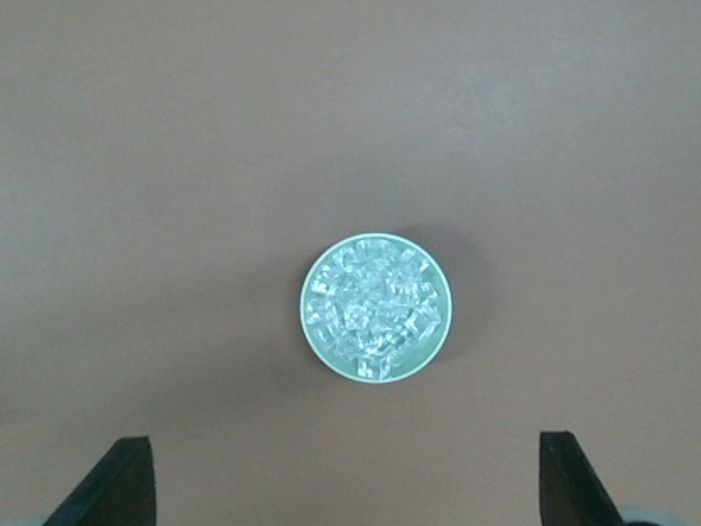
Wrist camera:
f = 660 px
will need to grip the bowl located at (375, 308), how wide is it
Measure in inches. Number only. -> 5.4
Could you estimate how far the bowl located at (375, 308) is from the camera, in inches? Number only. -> 23.7
